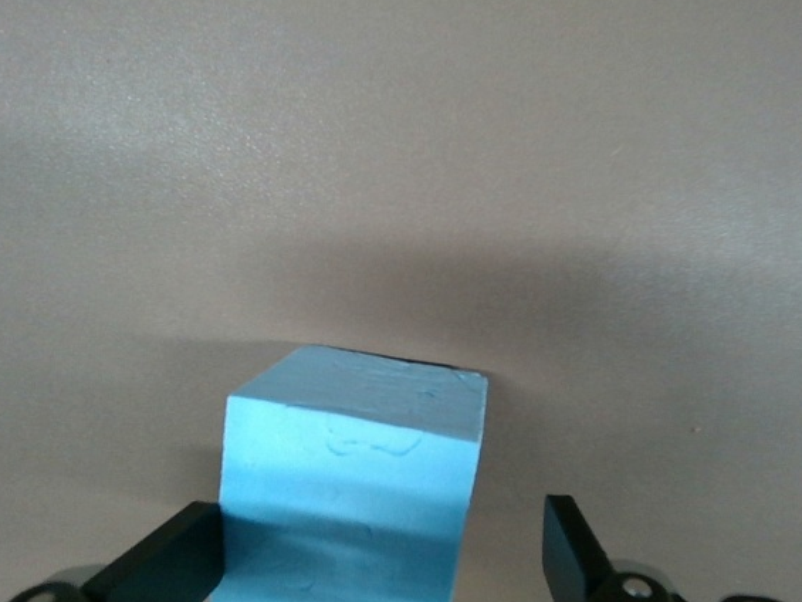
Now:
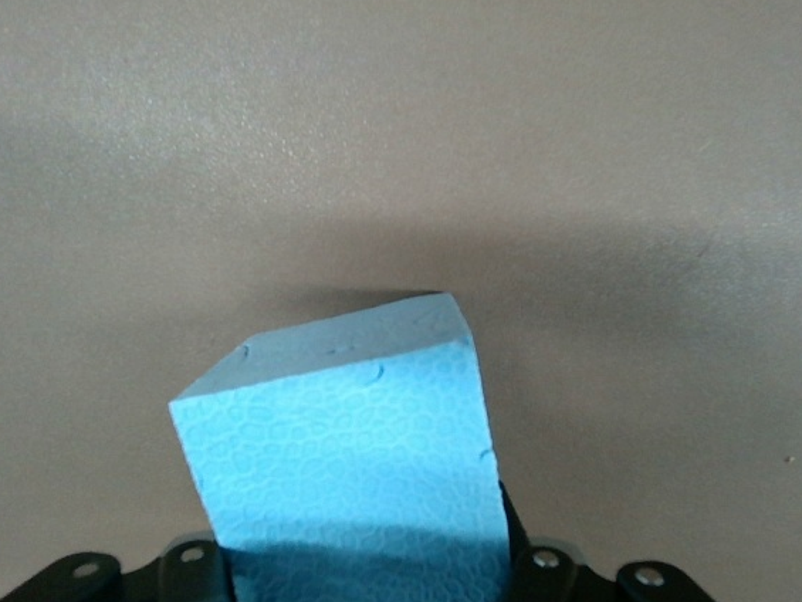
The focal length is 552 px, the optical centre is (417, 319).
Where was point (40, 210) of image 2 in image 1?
[27, 192]
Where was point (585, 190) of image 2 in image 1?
[514, 187]
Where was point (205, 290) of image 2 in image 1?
[175, 267]
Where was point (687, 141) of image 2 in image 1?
[603, 146]
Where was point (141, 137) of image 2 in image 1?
[121, 129]
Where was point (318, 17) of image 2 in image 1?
[280, 29]
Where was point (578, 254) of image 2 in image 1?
[507, 243]
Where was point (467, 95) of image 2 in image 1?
[411, 101]
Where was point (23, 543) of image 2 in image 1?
[3, 495]
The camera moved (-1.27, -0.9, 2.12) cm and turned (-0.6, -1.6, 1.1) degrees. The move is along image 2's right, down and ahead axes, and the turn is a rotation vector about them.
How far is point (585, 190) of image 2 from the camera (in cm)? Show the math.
In image 1: (514, 187)
Lens distortion: small
With the camera's turn undone = (514, 187) rotated by (0.6, 1.6, -1.1) degrees = (528, 178)
Shift in x = 528 - 585 = -57 px
Pixels from centre = 528 - 417 = 111 px
Depth = (focal length * move right - pixels from centre * move ahead) / shift = (552 * (-1.27) - 111 * 2.12) / (-57) = (-701.04 - 235.32) / (-57) = -936.36 / (-57) = 16.4 cm
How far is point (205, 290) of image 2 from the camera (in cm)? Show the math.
In image 1: (175, 267)
Lens distortion: small
With the camera's turn undone = (175, 267) rotated by (0.6, 1.6, -1.1) degrees = (192, 266)
Shift in y = 266 - 290 = -24 px
Pixels from centre = 266 - 319 = -53 px
Depth = (focal length * move down - pixels from centre * move ahead) / shift = (552 * (-0.9) - (-53) * 2.12) / (-24) = (-496.8 - (-112.36)) / (-24) = -384.44 / (-24) = 16.0 cm
